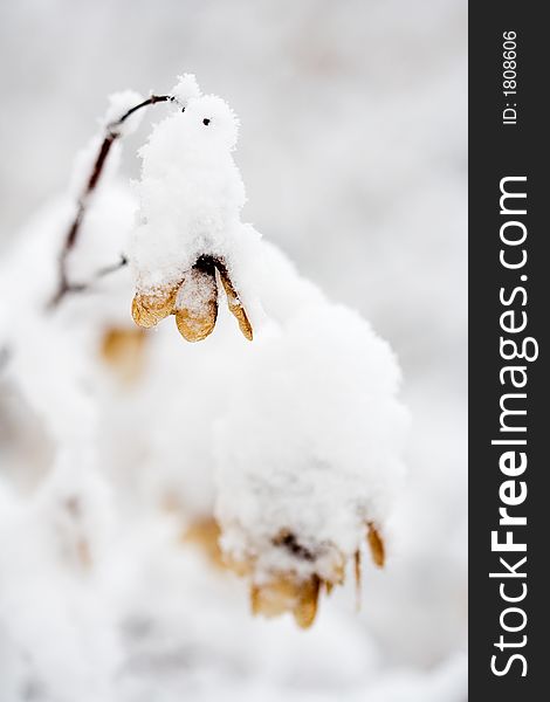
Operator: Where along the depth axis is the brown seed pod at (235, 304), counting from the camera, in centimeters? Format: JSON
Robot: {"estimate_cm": 34.1}
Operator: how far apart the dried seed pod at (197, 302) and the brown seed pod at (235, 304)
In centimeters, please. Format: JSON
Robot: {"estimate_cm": 1.2}
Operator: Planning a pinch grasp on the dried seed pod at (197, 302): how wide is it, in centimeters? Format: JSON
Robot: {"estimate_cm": 1.2}
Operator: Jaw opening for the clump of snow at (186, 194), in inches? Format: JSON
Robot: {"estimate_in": 1.1}
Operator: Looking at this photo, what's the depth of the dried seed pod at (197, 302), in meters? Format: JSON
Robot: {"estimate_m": 0.345}
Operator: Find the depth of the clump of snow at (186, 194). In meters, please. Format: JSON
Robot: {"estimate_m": 0.342}
